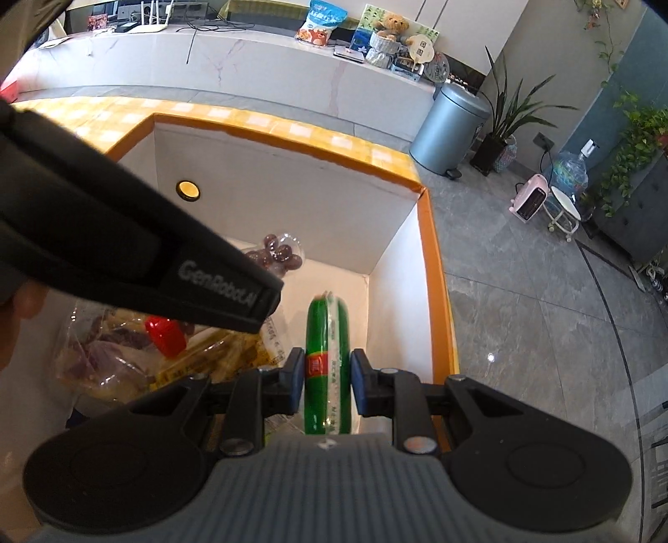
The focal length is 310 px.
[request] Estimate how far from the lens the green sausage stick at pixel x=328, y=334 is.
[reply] 13.9 cm.
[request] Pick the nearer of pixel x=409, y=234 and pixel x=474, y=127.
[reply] Pixel x=409, y=234.
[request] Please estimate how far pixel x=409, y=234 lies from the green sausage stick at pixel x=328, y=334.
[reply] 11.5 cm.
